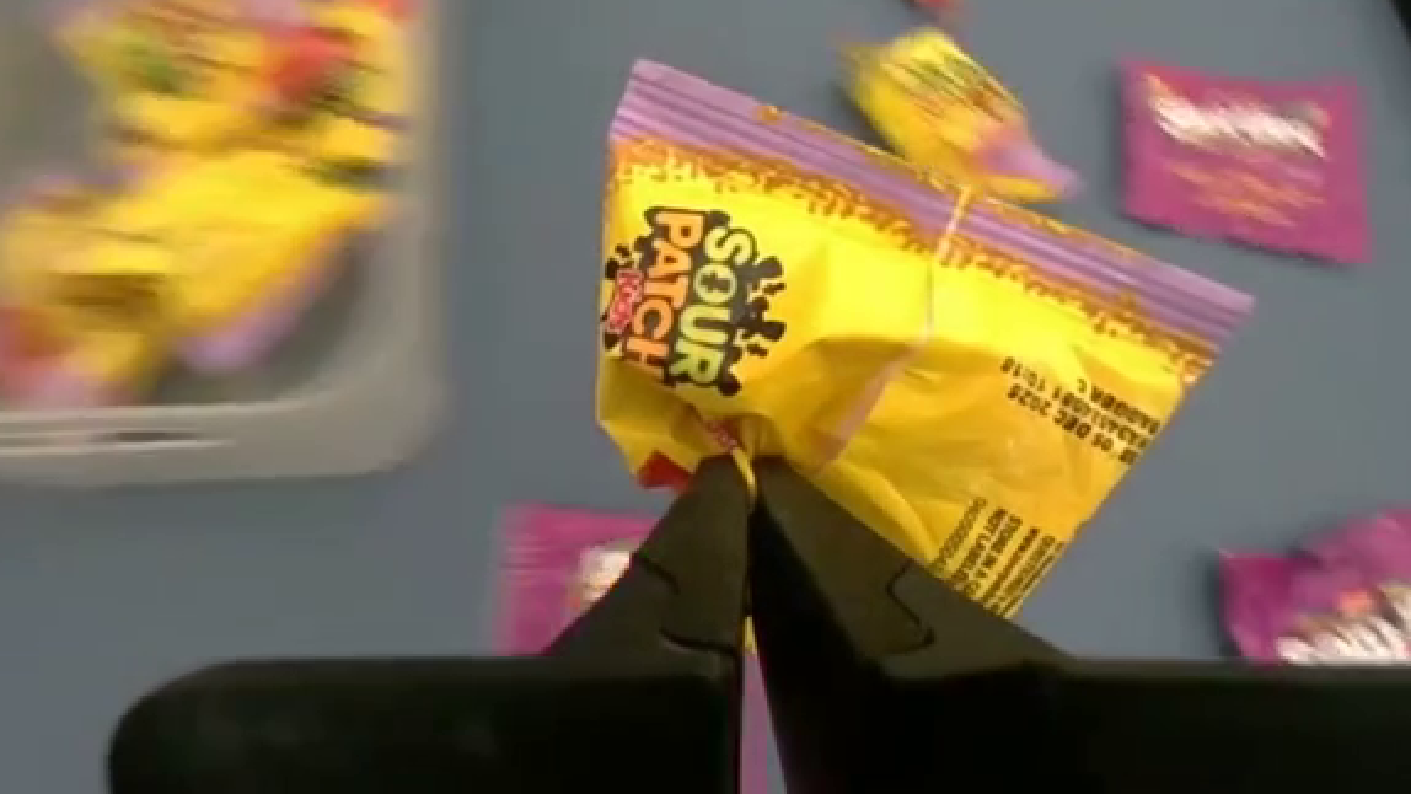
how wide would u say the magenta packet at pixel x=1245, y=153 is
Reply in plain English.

I'd put it at 8.6 cm.

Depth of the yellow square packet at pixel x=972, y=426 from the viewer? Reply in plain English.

I'd say 9.5 cm.

